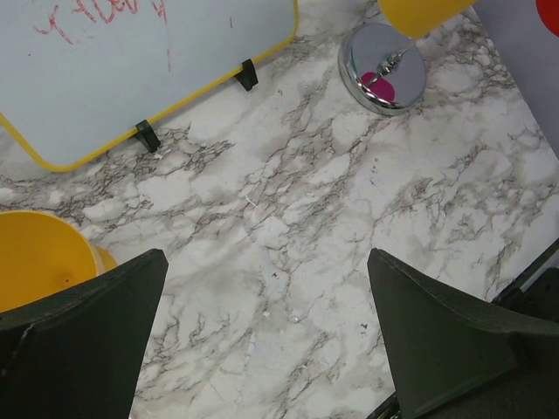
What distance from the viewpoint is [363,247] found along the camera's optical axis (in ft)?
1.515

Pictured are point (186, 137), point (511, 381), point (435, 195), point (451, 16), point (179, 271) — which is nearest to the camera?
point (511, 381)

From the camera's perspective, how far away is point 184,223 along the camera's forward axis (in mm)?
391

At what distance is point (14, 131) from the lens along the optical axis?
0.959 ft

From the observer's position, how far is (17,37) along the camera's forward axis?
26.3 centimetres

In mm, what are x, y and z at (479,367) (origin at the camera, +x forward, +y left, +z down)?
(67, -39, 31)

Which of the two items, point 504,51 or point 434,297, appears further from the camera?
point 504,51

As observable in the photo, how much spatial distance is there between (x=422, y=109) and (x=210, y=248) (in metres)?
0.398

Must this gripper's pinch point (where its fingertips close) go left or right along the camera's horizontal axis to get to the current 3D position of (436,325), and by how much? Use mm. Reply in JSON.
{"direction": "right", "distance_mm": 46}

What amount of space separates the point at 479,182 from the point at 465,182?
3.3 cm

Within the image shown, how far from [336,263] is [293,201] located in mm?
98

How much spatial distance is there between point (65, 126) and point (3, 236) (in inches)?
5.46

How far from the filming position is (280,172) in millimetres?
443

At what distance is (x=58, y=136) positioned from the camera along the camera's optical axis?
31.7 cm

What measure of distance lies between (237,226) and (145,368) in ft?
0.589

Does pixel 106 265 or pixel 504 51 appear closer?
pixel 106 265

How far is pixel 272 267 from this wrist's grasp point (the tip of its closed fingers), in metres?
0.270

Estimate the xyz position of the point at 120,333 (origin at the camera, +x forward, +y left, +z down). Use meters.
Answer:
(0.108, 0.051, 0.038)

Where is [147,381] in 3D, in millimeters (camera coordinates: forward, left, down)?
(349, 139, 172)

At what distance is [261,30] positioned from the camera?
0.414 meters

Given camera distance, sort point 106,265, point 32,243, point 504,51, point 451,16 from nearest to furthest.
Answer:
point 32,243 → point 451,16 → point 106,265 → point 504,51

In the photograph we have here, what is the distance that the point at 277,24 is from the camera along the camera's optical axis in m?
0.425

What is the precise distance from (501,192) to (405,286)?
57.1 cm

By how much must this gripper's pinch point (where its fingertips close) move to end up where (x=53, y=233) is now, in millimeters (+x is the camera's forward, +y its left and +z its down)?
(92, 156, -5)

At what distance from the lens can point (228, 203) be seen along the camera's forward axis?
412 millimetres

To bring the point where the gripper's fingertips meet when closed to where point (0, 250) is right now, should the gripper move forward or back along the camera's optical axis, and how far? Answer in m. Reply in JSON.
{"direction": "forward", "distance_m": 0.084}
